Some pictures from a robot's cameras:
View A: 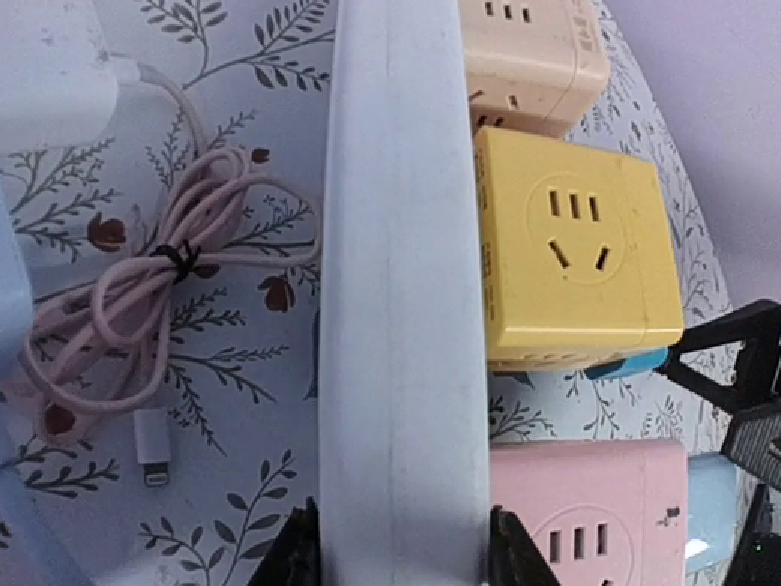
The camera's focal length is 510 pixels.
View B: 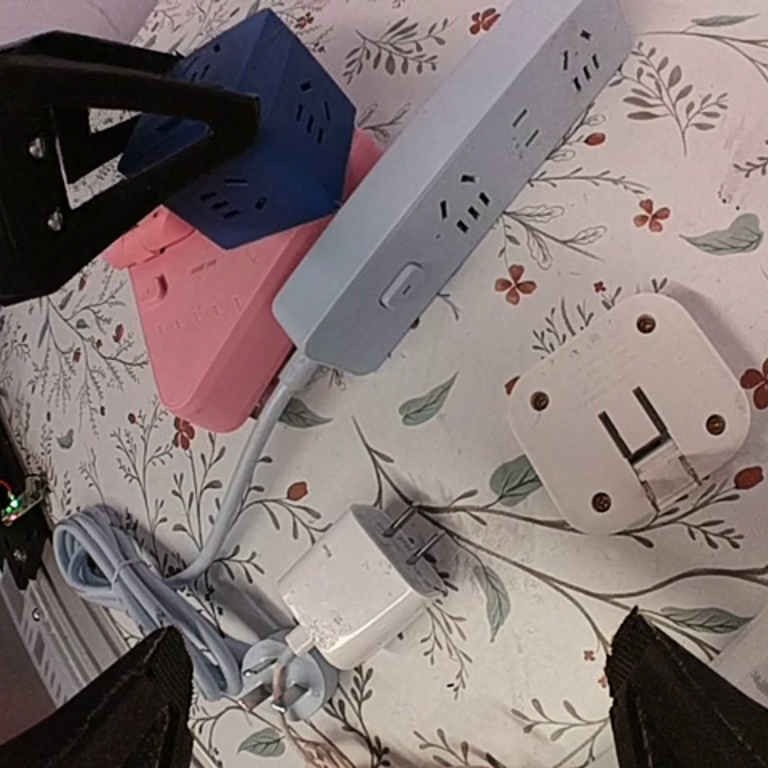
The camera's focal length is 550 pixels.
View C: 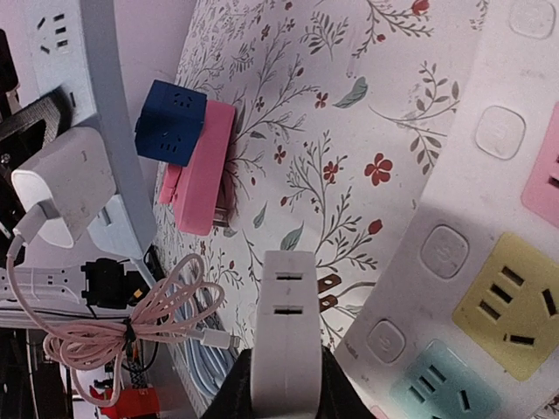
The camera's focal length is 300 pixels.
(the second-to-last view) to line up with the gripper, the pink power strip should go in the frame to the right.
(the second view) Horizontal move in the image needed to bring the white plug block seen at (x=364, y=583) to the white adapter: right.
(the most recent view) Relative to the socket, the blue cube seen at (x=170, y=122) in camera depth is farther.
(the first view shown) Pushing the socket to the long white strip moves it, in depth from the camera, closer
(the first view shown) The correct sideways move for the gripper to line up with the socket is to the right.
